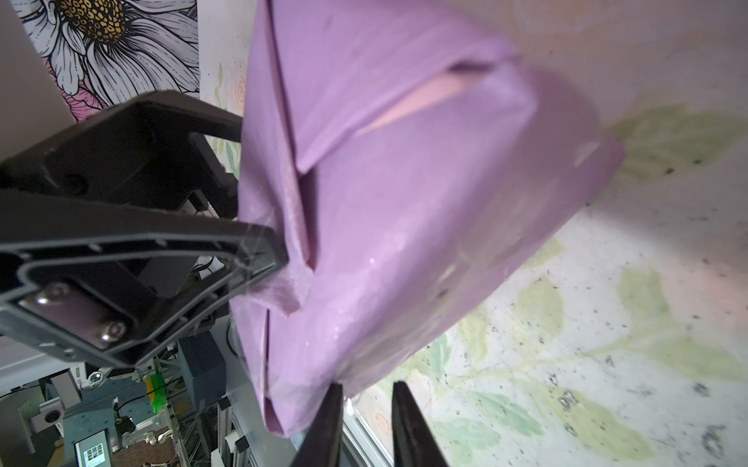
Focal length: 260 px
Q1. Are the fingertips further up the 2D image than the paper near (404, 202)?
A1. No.

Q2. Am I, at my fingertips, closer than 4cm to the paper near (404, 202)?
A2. No.

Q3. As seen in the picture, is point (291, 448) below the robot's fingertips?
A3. Yes.

